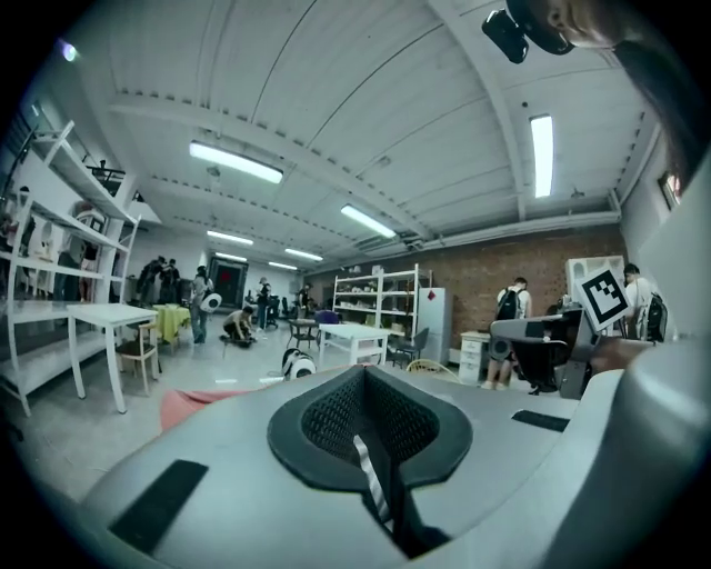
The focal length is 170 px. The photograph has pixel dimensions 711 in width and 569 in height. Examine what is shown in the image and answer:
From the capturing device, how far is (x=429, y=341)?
2891mm

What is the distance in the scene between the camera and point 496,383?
1767 mm

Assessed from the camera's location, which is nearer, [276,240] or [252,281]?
[276,240]

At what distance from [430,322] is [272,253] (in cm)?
570.2

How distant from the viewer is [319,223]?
3.84 meters

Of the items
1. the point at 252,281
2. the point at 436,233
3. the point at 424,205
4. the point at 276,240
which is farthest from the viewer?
the point at 252,281

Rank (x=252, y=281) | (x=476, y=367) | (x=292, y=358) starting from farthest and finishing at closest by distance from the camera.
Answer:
(x=252, y=281)
(x=476, y=367)
(x=292, y=358)

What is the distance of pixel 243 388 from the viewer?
65.28 inches

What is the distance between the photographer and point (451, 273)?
3343mm

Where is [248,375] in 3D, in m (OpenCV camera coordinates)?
(-1.610, 1.324, 1.997)

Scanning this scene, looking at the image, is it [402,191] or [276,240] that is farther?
[276,240]

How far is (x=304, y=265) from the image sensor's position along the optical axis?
6.23m

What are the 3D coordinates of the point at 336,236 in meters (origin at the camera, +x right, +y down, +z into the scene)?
(-0.642, -1.296, 4.448)

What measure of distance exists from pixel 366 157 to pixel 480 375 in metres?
3.72

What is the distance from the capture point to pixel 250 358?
2.58 m

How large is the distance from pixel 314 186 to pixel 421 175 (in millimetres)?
1683

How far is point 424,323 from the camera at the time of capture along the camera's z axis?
302.0cm

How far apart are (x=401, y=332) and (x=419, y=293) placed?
87.0 cm

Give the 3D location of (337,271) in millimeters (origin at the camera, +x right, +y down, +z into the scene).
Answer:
(-823, -441, 6092)

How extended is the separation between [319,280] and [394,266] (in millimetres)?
3058

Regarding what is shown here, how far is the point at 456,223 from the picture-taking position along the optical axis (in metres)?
3.15

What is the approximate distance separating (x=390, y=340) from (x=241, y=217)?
453.3 centimetres
